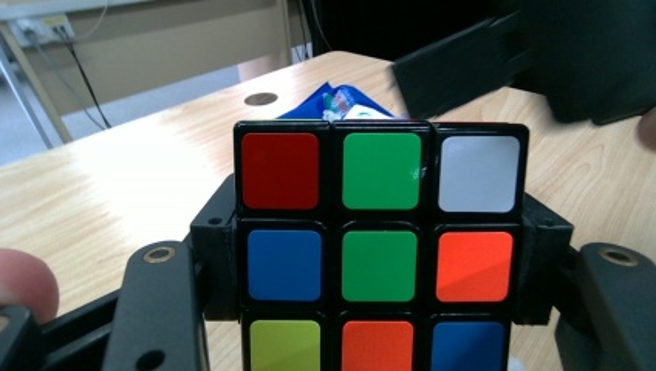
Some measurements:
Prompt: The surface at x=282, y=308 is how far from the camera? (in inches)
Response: about 3.0 in

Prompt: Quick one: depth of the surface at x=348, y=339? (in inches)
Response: about 3.0 in

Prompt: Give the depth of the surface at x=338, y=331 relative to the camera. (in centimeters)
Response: about 7.6 cm

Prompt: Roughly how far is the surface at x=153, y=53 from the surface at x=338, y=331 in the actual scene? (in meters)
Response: about 1.647 m

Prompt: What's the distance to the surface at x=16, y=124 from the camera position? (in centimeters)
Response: about 204.3 cm

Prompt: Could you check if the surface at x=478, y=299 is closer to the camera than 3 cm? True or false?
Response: false

